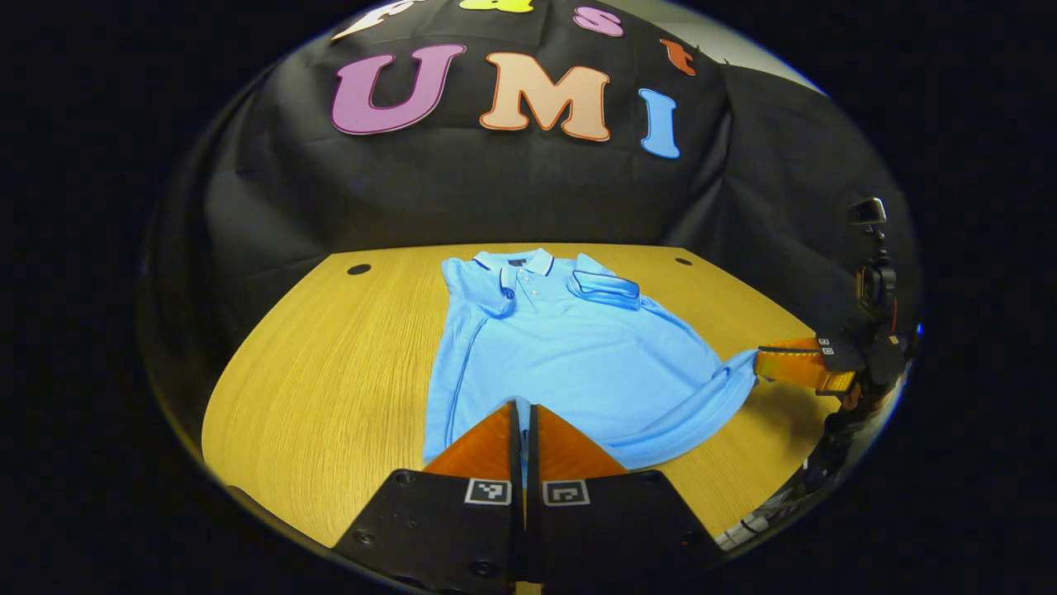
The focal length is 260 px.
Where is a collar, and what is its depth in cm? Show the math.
Location: (537, 263)
Opposite edges: (477, 255), (552, 262)
Span in pixels = √((552 − 477)² + (262 − 255)²) = 75 px
True span ≈ 15.2 cm
Depth = focal length × true span ÷ span in pixels = 260 × 15.2 ÷ 75 = 52.7 cm
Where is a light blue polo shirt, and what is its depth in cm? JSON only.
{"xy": [559, 341], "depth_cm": 30.2}
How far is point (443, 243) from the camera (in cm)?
61.0
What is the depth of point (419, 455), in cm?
16.1
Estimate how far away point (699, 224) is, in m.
0.699
